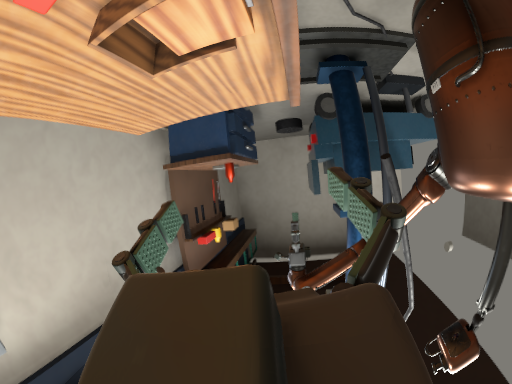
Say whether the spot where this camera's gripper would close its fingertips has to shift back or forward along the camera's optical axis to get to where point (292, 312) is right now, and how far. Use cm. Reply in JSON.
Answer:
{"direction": "back", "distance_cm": 13.0}

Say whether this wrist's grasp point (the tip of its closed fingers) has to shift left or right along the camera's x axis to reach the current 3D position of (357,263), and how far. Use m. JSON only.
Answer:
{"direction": "right", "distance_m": 0.046}

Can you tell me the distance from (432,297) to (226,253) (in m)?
5.213

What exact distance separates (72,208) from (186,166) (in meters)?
1.421

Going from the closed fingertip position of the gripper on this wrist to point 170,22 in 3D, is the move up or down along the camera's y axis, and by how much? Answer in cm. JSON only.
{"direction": "up", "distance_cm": 29.4}

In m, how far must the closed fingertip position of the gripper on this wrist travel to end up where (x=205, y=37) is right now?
0.341

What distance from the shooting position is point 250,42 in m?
0.445

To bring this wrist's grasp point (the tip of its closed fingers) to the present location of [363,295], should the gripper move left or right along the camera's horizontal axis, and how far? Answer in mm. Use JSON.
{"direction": "right", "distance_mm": 32}

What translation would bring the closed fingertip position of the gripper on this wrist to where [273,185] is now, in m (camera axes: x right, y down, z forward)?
(0.602, -0.226, 6.591)

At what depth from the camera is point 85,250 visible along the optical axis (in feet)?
4.757

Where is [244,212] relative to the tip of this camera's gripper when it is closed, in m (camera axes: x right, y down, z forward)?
(-0.407, 0.730, 6.904)

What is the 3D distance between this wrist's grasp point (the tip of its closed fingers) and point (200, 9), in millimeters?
314

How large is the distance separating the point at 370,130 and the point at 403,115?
758 mm

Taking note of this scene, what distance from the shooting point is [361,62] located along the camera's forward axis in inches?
57.44

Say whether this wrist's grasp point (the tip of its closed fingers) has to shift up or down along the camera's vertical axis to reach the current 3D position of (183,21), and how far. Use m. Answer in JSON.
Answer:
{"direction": "up", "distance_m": 0.297}

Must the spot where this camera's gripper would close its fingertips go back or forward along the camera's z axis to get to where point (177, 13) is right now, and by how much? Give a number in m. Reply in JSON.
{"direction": "forward", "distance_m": 0.040}

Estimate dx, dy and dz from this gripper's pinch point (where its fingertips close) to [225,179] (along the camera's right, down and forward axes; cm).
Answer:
(-88.3, -36.8, 555.3)

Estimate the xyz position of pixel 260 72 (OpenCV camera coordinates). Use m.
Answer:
(0.016, -0.434, 0.633)

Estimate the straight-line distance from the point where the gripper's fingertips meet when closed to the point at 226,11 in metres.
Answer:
0.314

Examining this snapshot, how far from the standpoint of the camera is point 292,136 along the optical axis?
6.444 m
